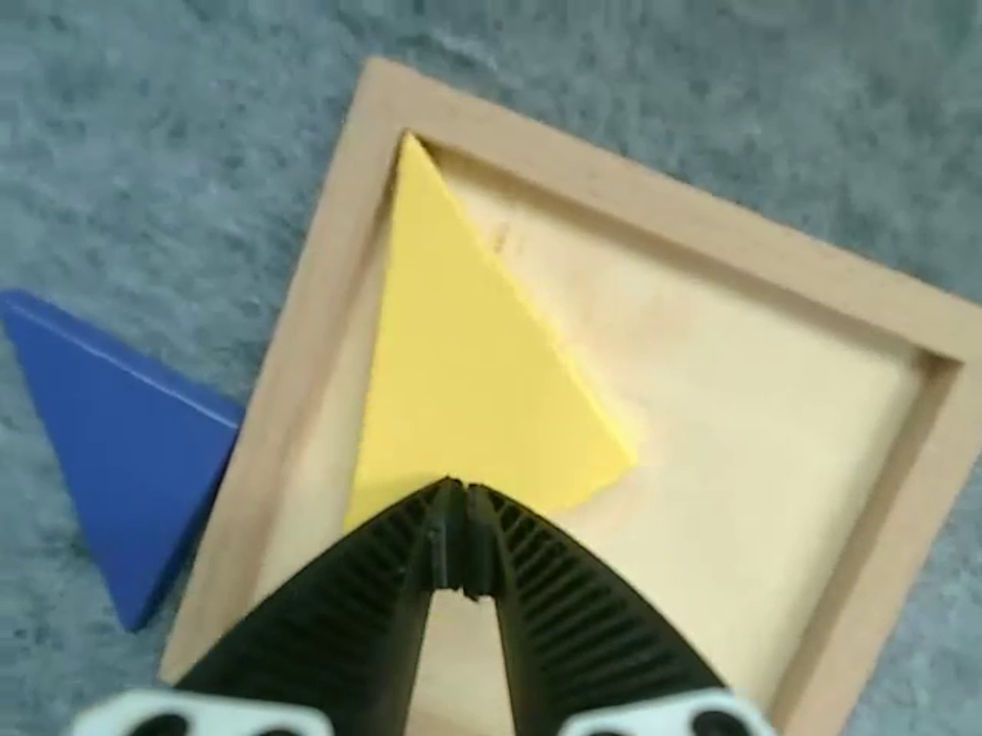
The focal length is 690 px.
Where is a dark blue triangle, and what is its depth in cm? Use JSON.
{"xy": [141, 436], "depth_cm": 12.2}
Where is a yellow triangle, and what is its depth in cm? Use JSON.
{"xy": [476, 399], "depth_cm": 12.1}
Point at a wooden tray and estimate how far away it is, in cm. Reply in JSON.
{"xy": [792, 382], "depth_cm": 12.3}
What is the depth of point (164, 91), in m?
0.12
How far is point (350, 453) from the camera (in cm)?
12.5
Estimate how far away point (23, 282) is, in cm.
12.8
